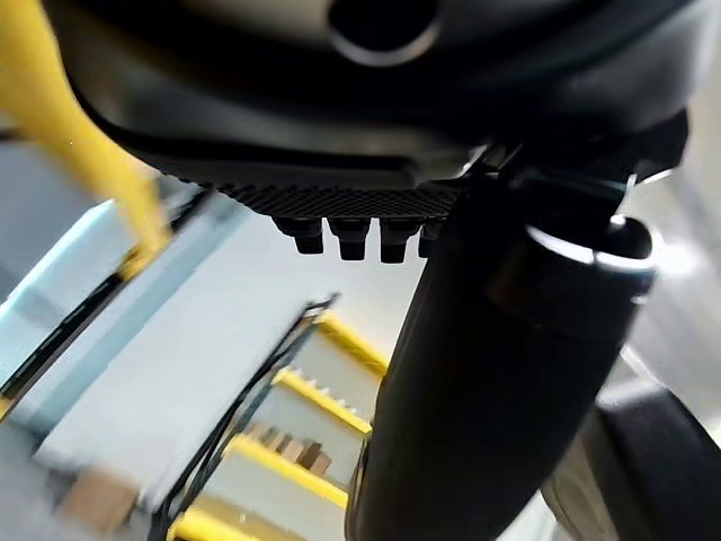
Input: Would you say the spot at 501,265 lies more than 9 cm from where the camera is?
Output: No.
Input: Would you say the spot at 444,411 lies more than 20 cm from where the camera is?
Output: No.
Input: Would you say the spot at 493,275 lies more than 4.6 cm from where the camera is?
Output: Yes.
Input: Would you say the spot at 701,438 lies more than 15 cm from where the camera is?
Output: No.
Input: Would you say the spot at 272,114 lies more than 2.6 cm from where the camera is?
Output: Yes.
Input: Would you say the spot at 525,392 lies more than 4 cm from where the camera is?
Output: Yes.
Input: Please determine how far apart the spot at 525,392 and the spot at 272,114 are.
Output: The distance is about 6.8 cm.
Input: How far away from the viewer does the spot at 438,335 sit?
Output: It's roughly 7.0 cm from the lens.
